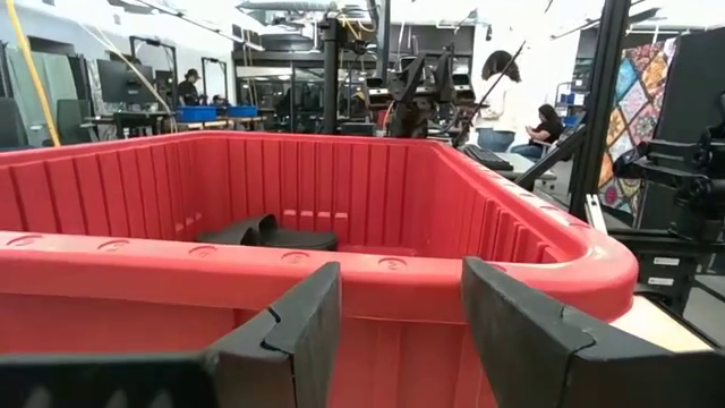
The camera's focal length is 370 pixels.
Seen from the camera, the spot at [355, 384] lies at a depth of 13.6 centimeters.
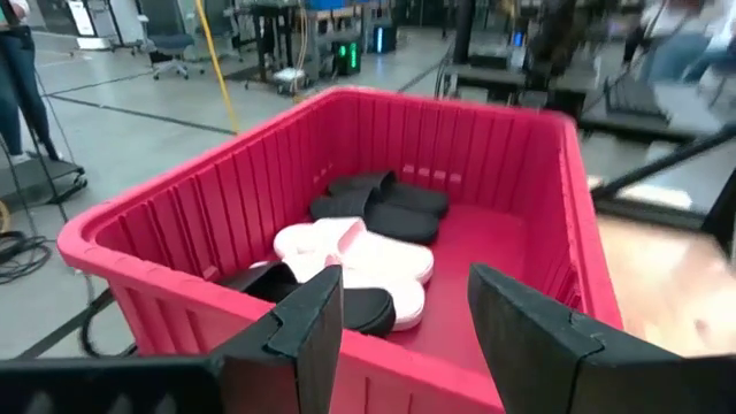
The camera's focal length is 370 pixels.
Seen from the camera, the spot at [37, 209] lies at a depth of 229.0 centimeters.
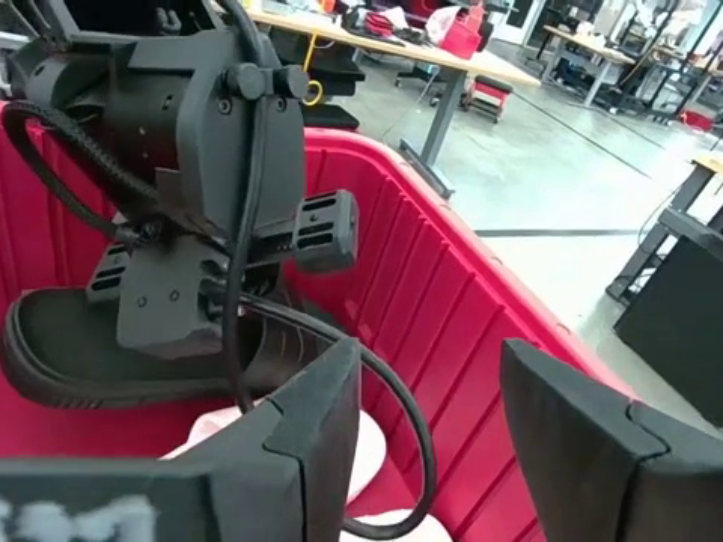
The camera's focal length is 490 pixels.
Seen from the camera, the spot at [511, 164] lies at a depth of 365.7 centimeters.
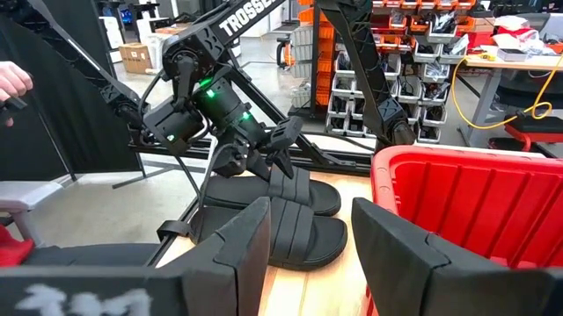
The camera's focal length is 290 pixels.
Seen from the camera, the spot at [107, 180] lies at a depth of 205.4 centimeters.
